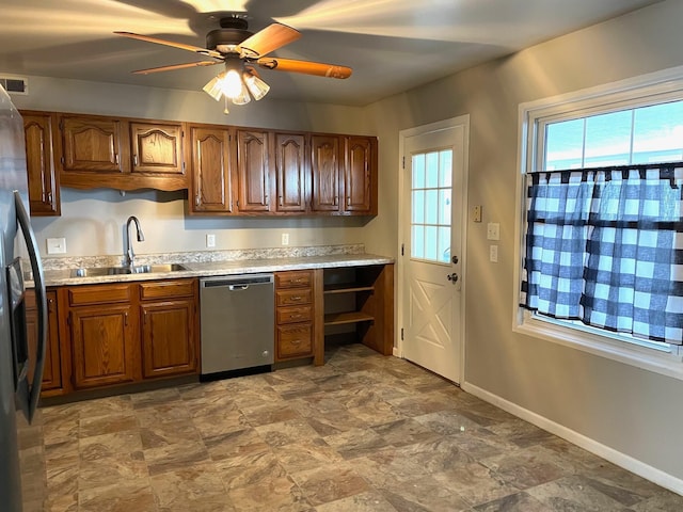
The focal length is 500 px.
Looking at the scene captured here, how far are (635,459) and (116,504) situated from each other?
2.72 metres

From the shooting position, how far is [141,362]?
387cm

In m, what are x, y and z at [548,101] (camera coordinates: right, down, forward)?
(1.29, -0.96, 3.13)

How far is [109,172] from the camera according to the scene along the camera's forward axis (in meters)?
3.91

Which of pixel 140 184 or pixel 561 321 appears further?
pixel 140 184

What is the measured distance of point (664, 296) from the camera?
2.50m

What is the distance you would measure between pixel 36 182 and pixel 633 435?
4223 millimetres

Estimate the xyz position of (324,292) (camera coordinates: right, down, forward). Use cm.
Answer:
(-15, 34, 466)

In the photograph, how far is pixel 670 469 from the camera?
2.56 metres

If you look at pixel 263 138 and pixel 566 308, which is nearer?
pixel 566 308

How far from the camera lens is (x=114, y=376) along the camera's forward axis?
379 cm

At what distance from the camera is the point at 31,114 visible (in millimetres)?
3627

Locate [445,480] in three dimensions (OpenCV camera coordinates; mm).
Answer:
(555, 1197, 2670)

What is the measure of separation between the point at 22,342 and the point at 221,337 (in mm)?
2710

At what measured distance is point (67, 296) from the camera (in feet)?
11.8

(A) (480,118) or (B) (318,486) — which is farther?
(A) (480,118)

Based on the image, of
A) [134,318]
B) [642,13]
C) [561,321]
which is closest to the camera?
[642,13]

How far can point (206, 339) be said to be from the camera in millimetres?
4066

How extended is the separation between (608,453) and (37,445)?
2.85m

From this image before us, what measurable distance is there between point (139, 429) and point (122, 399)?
62 cm

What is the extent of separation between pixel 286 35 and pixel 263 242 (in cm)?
275

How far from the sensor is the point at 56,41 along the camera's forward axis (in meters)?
3.08

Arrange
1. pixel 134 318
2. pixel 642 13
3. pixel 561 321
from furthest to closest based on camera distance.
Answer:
pixel 134 318 > pixel 561 321 > pixel 642 13
